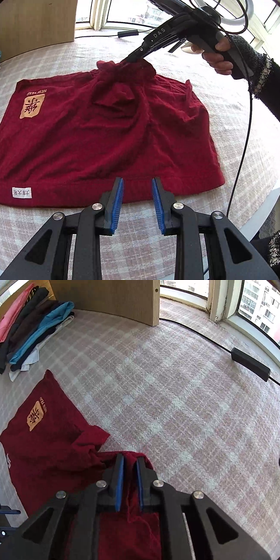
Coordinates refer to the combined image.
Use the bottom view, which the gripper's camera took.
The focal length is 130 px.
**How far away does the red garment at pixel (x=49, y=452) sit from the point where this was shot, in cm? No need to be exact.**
It's roughly 14 cm from the lens.

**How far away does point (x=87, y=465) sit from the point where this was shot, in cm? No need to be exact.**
It's roughly 13 cm from the lens.

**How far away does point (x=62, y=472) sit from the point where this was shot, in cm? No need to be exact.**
It's roughly 13 cm from the lens.

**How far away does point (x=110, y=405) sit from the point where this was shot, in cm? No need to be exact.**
It's roughly 15 cm from the lens.

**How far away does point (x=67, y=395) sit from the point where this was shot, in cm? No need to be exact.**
It's roughly 17 cm from the lens.

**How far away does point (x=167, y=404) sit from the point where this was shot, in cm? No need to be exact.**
It's roughly 14 cm from the lens.

